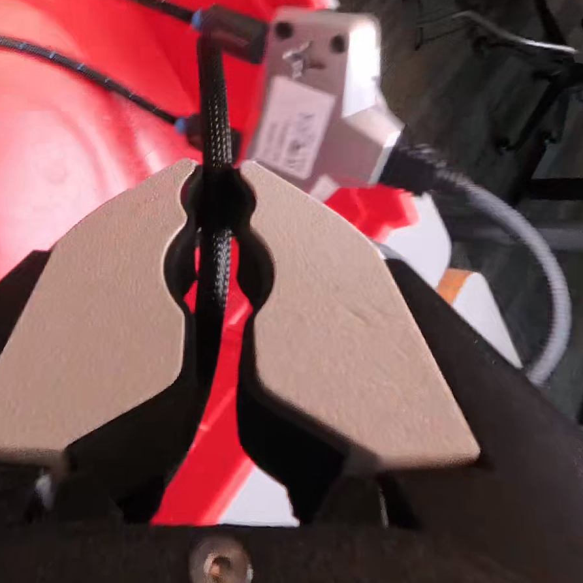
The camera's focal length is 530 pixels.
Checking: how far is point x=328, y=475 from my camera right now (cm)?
I'd say 7.4 centimetres.
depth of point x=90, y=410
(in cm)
I'd estimate 6.8 centimetres.
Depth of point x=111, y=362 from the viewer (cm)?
It's roughly 7.4 centimetres from the lens.
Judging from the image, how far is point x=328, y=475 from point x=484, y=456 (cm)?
Roughly 1.9 centimetres.
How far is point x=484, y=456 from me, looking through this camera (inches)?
2.8 inches.
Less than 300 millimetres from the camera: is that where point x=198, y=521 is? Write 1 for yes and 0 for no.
1
